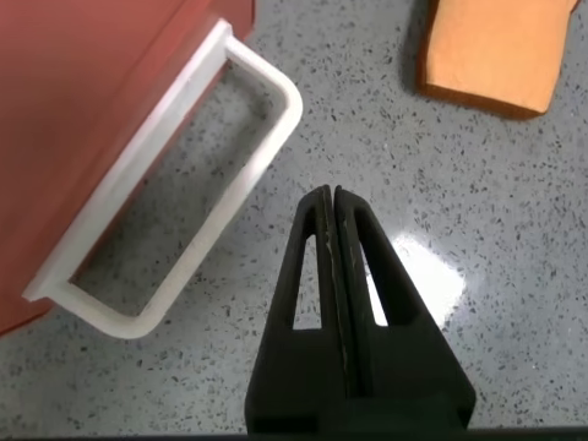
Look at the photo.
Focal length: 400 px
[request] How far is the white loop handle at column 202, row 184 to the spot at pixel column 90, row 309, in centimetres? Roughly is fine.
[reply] 9 centimetres
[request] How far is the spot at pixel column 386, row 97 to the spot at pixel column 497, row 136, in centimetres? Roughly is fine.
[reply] 8 centimetres
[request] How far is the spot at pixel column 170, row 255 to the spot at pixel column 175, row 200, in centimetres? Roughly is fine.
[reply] 3 centimetres
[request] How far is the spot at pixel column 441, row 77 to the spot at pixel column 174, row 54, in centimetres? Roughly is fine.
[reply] 15 centimetres
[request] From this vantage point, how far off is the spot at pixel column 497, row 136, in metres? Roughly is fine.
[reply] 0.25 metres
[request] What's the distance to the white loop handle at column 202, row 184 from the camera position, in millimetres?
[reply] 230 millimetres
